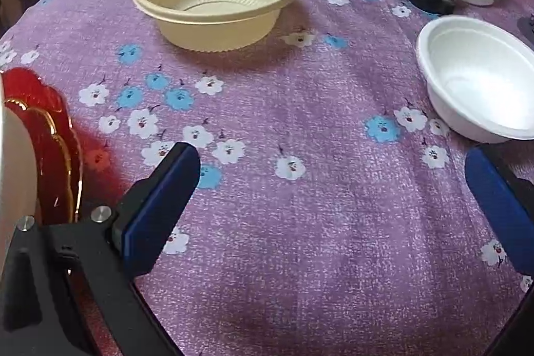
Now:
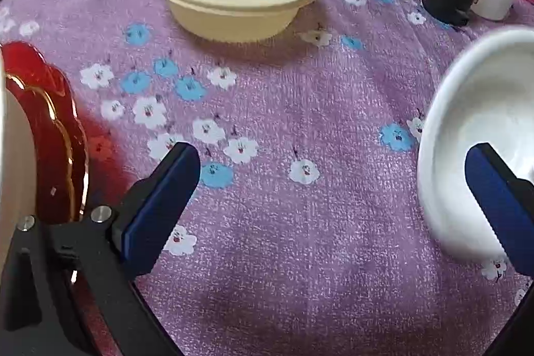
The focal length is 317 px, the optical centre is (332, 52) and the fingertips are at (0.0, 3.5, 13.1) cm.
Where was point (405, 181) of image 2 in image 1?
[392, 172]
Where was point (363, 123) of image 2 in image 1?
[348, 118]
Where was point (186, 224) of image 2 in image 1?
[179, 224]
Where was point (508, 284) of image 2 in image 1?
[511, 269]
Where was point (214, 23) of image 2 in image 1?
[197, 34]
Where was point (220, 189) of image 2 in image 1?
[209, 190]
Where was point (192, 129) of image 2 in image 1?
[182, 136]
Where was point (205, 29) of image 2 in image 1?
[190, 41]
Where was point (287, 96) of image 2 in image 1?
[272, 97]
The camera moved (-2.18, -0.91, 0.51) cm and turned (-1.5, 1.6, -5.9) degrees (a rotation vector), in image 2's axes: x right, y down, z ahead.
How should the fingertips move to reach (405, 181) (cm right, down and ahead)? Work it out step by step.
In image 1: (392, 172)
Lens distortion: too large to triangulate
Depth ≈ 19.3 cm
Right of the camera ≈ 4.8 cm
Down from the camera ≈ 8.6 cm
From the fingertips = (right, down, depth) - fingertips = (4.8, 8.6, 19.3) - (0.0, 3.5, 13.1) = (4.8, 5.1, 6.2) cm
Between the fingers? no
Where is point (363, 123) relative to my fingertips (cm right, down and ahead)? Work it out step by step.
In image 1: (348, 118)
Lens distortion: small
Without the rotation = (348, 118) rotated by (1.5, -1.6, 5.9) degrees = (333, 110)
Parallax in x = 333 - 363 = -30 px
Pixels from centre = 333 - 332 = 1 px
Depth = (focal length · move right - pixels from centre · move ahead) / parallax = (317 · (-2.18) - 1 · 0.51) / (-30) = (-691.06 - 0.51) / (-30) = -691.57 / (-30) = 23.1 cm
Right of the camera = (x - centre x) · depth / focal length = (363 - 332) · 23.1 / 317 = 2.3 cm
Down from the camera = (y - centre y) · depth / focal length = (123 - 52) · 23.1 / 317 = 5.2 cm
From the fingertips = (right, down, depth) - fingertips = (2.3, 5.2, 23.1) - (0.0, 3.5, 13.1) = (2.3, 1.7, 10.0) cm
Between the fingers? no
